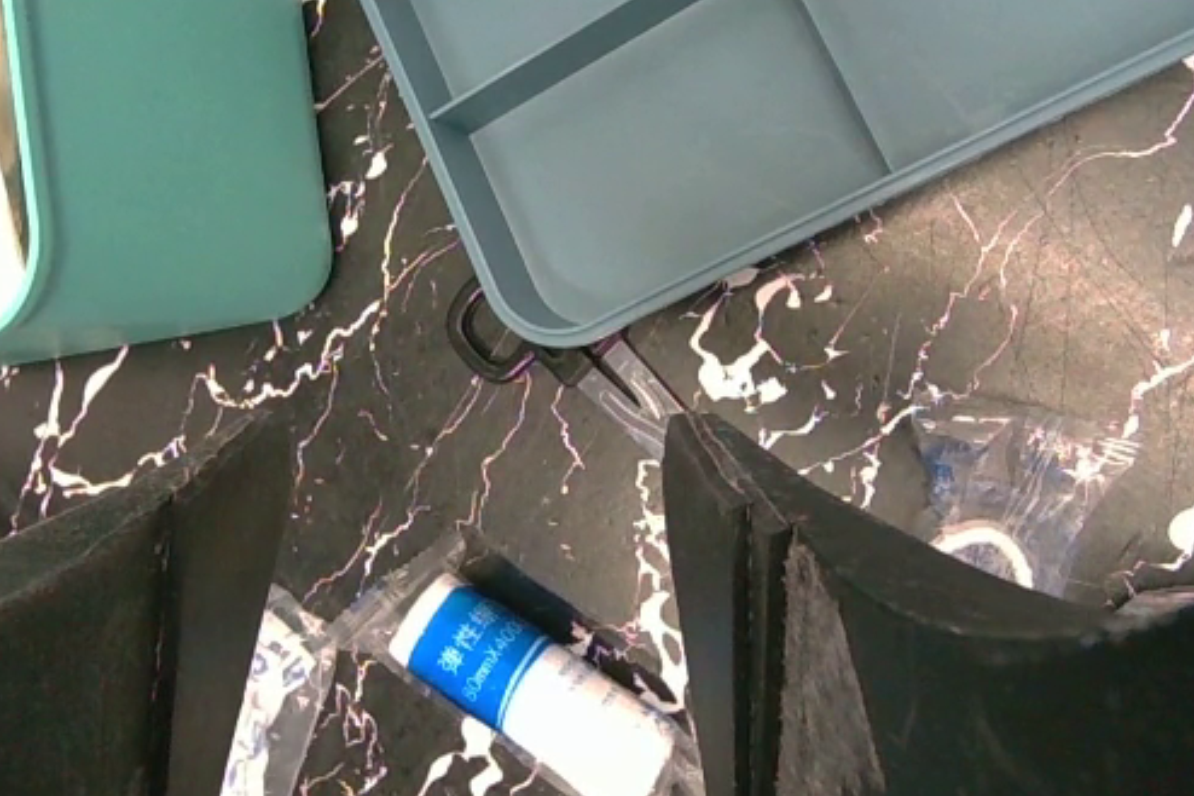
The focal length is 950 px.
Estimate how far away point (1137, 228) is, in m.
0.232
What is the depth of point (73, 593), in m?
0.077
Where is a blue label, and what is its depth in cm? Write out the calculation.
Location: (472, 652)
Opposite edges: (428, 624), (518, 680)
Apparent size = √((518 − 428)² + (680 − 624)²) = 106 px
Real size ≈ 3.1 cm
Depth = focal length × real size ÷ apparent size = 950 × 3.1 ÷ 106 = 27.8 cm
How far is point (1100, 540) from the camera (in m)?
0.236
